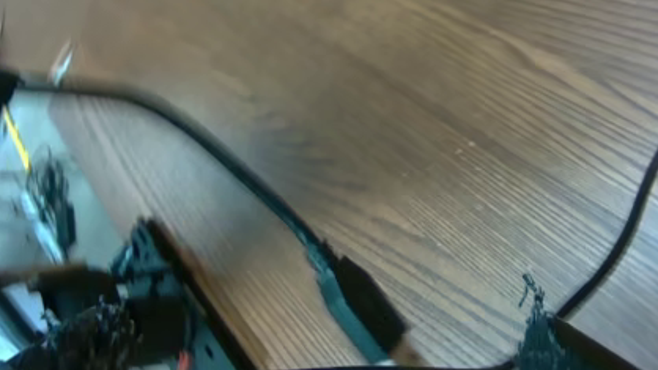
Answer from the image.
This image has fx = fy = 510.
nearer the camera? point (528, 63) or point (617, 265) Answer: Point (617, 265)
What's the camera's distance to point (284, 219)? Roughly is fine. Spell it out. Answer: Fifty centimetres
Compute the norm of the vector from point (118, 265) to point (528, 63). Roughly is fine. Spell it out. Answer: Fifty centimetres
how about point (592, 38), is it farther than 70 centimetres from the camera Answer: No
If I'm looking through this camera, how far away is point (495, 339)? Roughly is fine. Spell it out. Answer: Thirty-six centimetres
